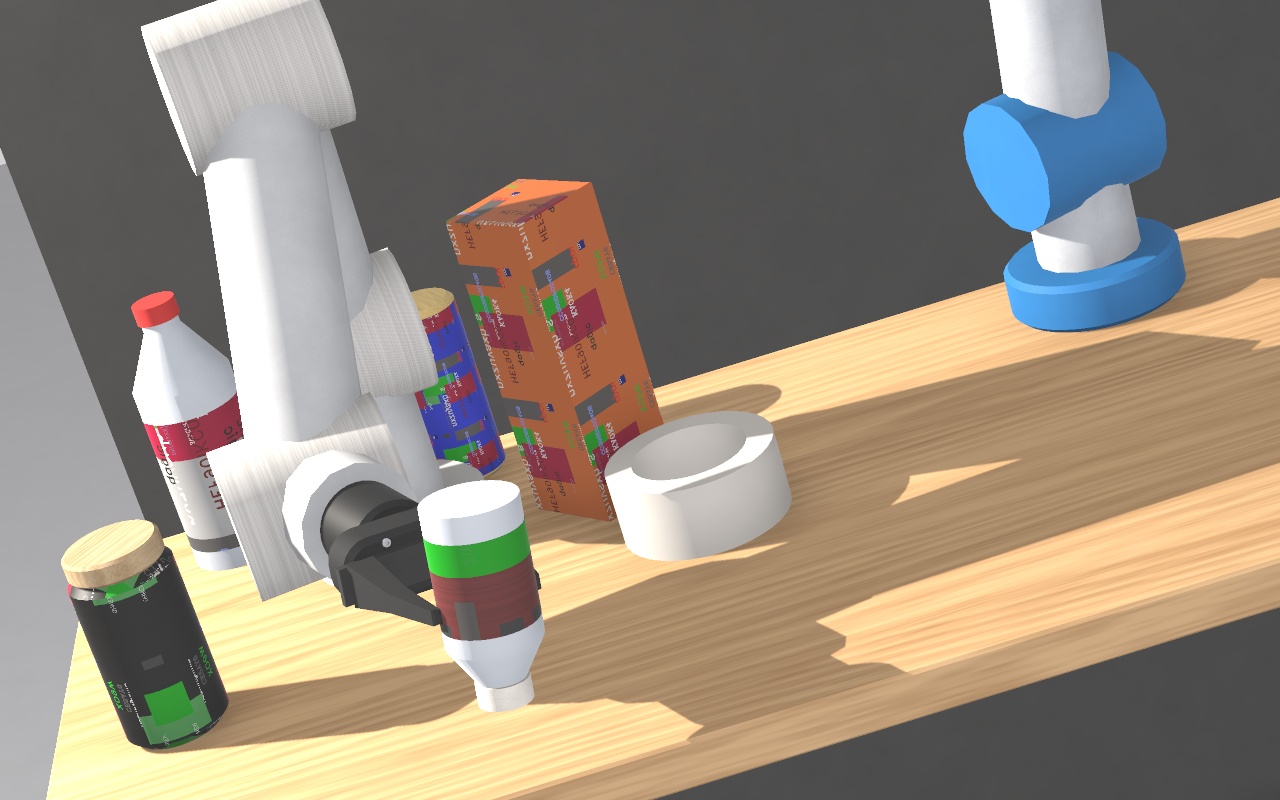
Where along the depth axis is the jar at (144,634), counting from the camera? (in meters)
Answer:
1.57 m
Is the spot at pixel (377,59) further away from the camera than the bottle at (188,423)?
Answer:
yes
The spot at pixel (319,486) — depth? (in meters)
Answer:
1.50 m
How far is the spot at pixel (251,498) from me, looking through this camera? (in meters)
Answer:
1.53 m
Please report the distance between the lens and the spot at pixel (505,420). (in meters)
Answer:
2.23 m
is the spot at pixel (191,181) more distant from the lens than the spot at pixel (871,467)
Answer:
yes
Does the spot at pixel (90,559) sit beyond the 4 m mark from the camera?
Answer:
no
